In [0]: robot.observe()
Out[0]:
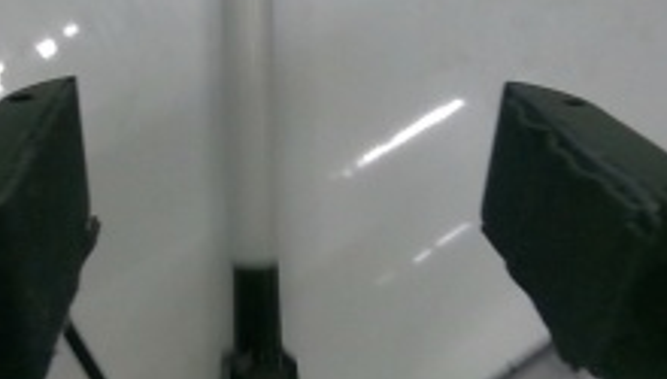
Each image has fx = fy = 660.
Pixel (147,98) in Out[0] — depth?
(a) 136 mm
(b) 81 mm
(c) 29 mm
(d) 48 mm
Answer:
(a) 136 mm
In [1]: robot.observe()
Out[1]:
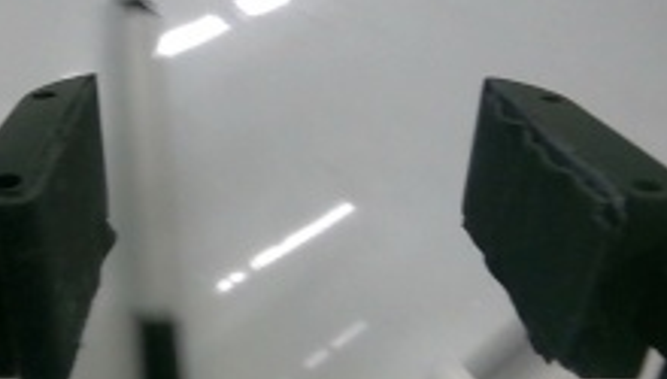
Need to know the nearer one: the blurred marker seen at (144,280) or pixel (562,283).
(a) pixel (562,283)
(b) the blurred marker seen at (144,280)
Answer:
(a) pixel (562,283)
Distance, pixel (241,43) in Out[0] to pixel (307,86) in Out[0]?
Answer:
18 mm
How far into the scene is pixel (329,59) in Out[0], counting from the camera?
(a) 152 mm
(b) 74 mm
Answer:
(a) 152 mm
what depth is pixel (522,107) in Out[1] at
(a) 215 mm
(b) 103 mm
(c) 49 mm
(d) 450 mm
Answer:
(b) 103 mm
